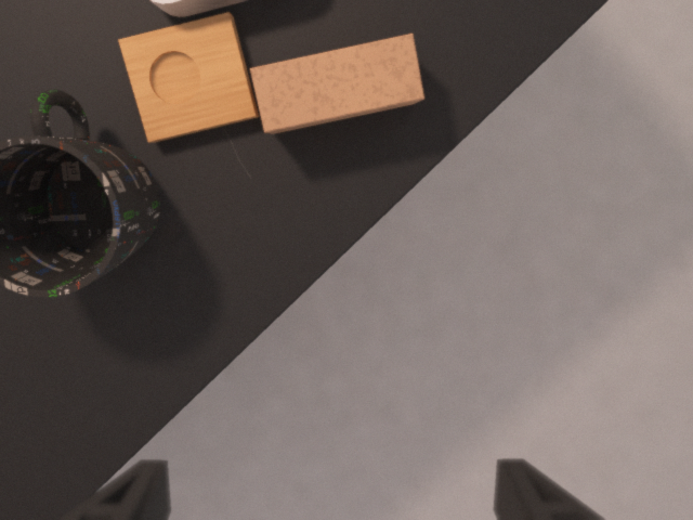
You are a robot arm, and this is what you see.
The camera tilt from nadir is 11°.
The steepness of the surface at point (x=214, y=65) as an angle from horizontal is 0°.
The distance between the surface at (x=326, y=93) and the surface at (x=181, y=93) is 4.5 inches.
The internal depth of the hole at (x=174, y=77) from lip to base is 0.2 inches.
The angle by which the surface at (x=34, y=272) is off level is 89°.
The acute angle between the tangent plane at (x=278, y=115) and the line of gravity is 90°.
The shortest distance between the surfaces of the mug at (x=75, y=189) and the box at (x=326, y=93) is 3.6 inches.
